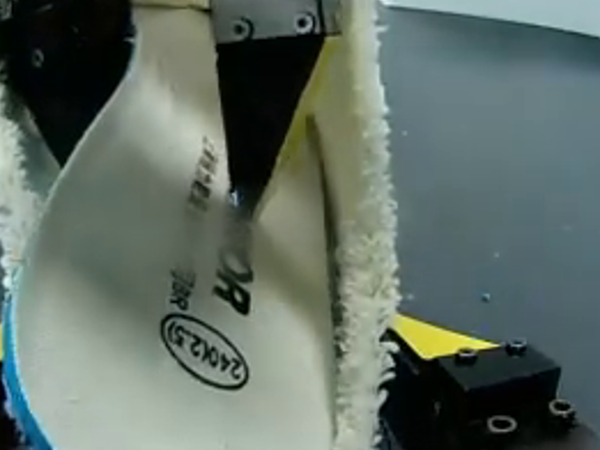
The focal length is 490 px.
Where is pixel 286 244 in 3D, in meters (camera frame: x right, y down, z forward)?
(-0.003, 0.004, 0.107)

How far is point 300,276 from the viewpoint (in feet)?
0.348

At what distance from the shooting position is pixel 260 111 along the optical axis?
95mm

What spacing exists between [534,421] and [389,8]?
0.336 metres

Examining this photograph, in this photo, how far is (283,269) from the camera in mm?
105

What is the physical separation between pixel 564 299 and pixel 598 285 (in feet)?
0.083

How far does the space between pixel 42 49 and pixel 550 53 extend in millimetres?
391

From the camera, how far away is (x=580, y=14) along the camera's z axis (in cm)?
40.7

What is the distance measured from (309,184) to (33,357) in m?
0.070

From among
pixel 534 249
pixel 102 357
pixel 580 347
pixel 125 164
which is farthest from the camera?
pixel 534 249

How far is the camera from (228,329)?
9.0 cm

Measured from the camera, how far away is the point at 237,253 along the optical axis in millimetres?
101

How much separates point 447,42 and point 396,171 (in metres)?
0.168

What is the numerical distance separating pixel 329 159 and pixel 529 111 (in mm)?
220

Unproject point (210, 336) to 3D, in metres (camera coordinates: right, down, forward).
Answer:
(-0.016, 0.021, 0.087)

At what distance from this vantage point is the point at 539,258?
0.183 m

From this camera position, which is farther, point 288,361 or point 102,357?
point 288,361

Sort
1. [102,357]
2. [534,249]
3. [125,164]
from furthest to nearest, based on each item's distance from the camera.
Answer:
[534,249] > [125,164] > [102,357]

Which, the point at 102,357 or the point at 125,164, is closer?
the point at 102,357

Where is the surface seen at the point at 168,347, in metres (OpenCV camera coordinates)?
(-0.022, 0.022, 0.080)

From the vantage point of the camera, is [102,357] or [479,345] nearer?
[102,357]

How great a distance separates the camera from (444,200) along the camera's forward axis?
0.646 ft

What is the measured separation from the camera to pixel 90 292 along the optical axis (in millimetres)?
73
